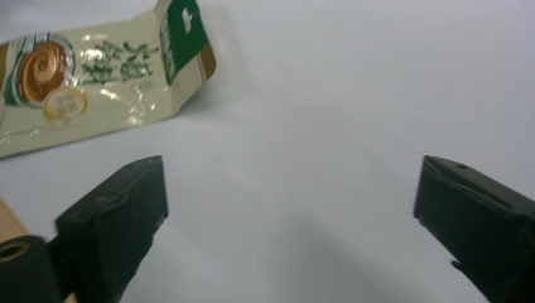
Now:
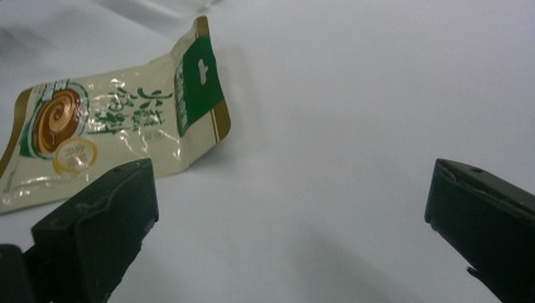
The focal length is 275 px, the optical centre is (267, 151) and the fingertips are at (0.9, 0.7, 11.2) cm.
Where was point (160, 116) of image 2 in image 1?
[149, 69]
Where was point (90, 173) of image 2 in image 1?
[81, 121]
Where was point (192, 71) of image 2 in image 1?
[176, 22]
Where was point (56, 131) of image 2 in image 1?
[42, 81]
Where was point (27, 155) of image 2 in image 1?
[13, 105]
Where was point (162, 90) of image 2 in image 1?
[148, 43]
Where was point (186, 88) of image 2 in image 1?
[172, 38]
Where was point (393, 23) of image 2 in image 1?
out of view
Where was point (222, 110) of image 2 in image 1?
[208, 52]
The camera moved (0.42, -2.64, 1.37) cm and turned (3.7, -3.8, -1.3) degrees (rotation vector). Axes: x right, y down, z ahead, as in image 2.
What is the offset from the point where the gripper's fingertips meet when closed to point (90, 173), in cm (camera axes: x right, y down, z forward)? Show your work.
In image 1: (81, 121)
Lens distortion: small
Corrected for the turn = (81, 121) rotated by (-3.7, 3.8, 1.3) degrees = (108, 136)
Shift in y = 136 − 173 = -37 px
Pixels from centre = 136 − 151 = -15 px
Depth = (focal length × move down − pixels from centre × move ahead) ÷ shift = (275 × (-2.64) − (-15) × 1.37) ÷ (-37) = (-726 − (-20.55)) ÷ (-37) = -705.45 ÷ (-37) = 19.1 cm
Right of the camera = (x − centre x) × depth ÷ focal length = (90 − 267) × 19.1 ÷ 275 = -12.3 cm
Down from the camera = (y − centre y) × depth ÷ focal length = (173 − 151) × 19.1 ÷ 275 = 1.5 cm
Offset = (right, down, depth) − fingertips = (-12.3, 1.5, 19.1) − (0.9, 0.7, 11.2) = (-13.2, 0.8, 7.9) cm
Is that point where the fingertips would close? no
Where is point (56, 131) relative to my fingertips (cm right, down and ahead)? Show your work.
In image 1: (42, 81)
Lens distortion: small
Corrected for the turn = (42, 81) rotated by (-3.7, 3.8, 1.3) degrees = (75, 98)
Shift in y = 98 − 131 = -33 px
Pixels from centre = 98 − 151 = -53 px
Depth = (focal length × move down − pixels from centre × move ahead) ÷ shift = (275 × (-2.64) − (-53) × 1.37) ÷ (-33) = (-726 − (-72.61)) ÷ (-33) = -653.39 ÷ (-33) = 19.8 cm
Right of the camera = (x − centre x) × depth ÷ focal length = (56 − 267) × 19.8 ÷ 275 = -15.2 cm
Down from the camera = (y − centre y) × depth ÷ focal length = (131 − 151) × 19.8 ÷ 275 = -1.4 cm
Offset = (right, down, depth) − fingertips = (-15.2, -1.4, 19.8) − (0.9, 0.7, 11.2) = (-16.1, -2.1, 8.6) cm
Is that point where the fingertips would close? no
